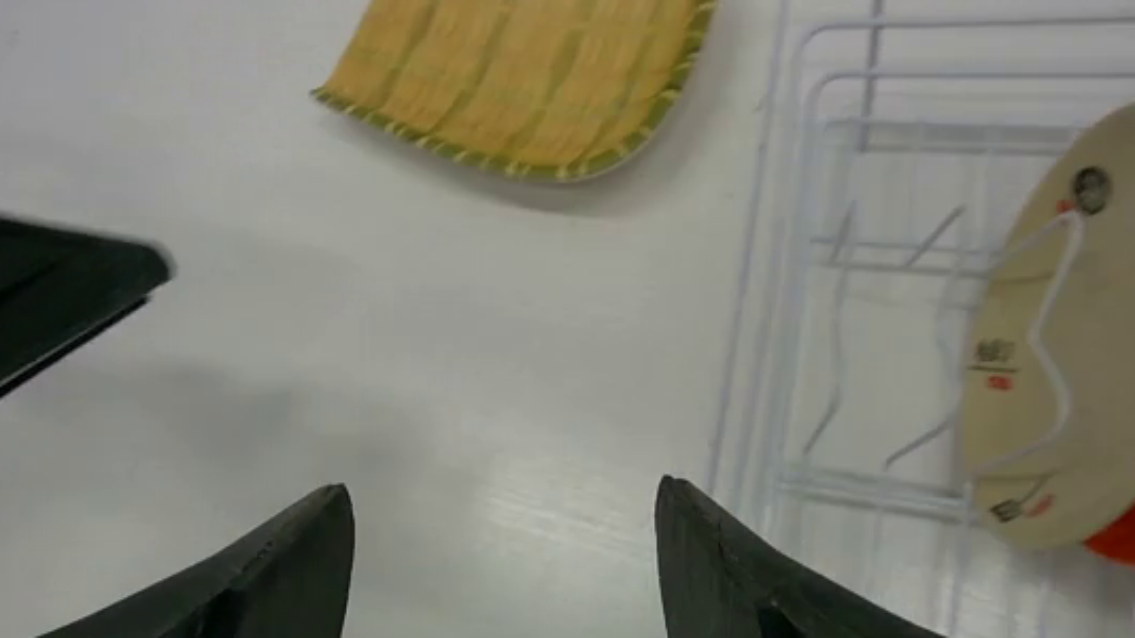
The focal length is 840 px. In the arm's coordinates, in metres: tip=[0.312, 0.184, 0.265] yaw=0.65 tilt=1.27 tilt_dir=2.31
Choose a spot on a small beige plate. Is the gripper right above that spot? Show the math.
Small beige plate: pixel (1127, 334)
Where the gripper would land: (689, 633)
Gap right in the picture ≈ 0.150 m
Gap up in the picture ≈ 0.068 m
Picture right, in the arm's axes = (cos(yaw), sin(yaw)) = (cos(0.65), sin(0.65)) = (0.796, 0.605)
Picture up, in the arm's axes = (-sin(yaw), cos(yaw)) = (-0.605, 0.796)
Move = gap right × picture right + gap up × picture up = 0.150 × (0.796, 0.605) + 0.068 × (-0.605, 0.796) = (0.078, 0.145) m
Target = tip + move = (0.312, 0.184) + (0.078, 0.145) = (0.390, 0.329) m
Length of the move = √(0.078² + 0.145²) = 0.165 m
Lined up (within 0.02 m)? 0.165 ≥ 0.02, so no
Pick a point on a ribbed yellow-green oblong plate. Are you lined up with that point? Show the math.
Ribbed yellow-green oblong plate: pixel (532, 35)
Where the gripper would land: (689, 633)
Gap right in the picture ≈ -0.056 m
Gap up in the picture ≈ 0.321 m
Picture right, in the arm's axes = (cos(yaw), sin(yaw)) = (cos(0.65), sin(0.65)) = (0.796, 0.605)
Picture up, in the arm's axes = (-sin(yaw), cos(yaw)) = (-0.605, 0.796)
Move = gap right × picture right + gap up × picture up = -0.056 × (0.796, 0.605) + 0.321 × (-0.605, 0.796) = (-0.239, 0.222) m
Target = tip + move = (0.312, 0.184) + (-0.239, 0.222) = (0.073, 0.406) m
Length of the move = √((-0.239)² + 0.222²) = 0.326 m
Lined up (within 0.02 m)? 0.326 ≥ 0.02, so no
